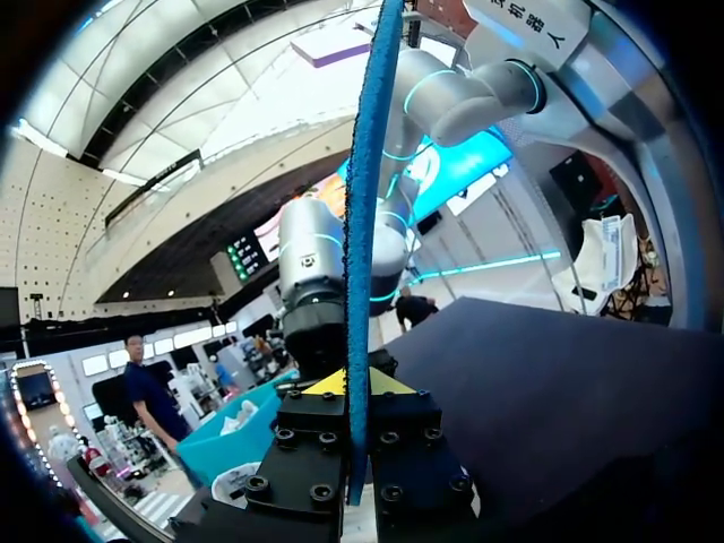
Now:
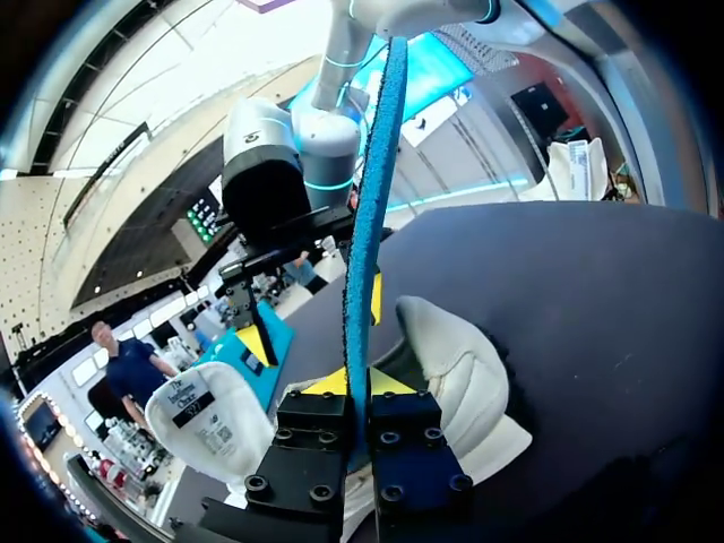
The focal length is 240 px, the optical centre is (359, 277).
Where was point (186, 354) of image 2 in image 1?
[202, 382]
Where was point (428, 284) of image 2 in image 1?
[450, 389]
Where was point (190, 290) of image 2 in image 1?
[219, 322]
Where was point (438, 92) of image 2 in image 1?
[481, 170]
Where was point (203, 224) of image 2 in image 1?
[242, 262]
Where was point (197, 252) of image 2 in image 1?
[232, 288]
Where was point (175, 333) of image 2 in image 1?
[196, 359]
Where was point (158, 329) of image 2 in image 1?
[179, 351]
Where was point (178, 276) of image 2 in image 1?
[209, 306]
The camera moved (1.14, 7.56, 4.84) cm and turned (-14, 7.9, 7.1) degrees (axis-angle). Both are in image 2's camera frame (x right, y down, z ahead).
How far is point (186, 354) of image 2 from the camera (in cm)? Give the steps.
Same point in image 1: (202, 382)
Lens distortion: too large to triangulate
Depth by eye ≈ 439.3 cm
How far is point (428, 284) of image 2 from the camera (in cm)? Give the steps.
Same point in image 1: (450, 389)
Lens distortion: too large to triangulate
Depth by eye ≈ 40.3 cm
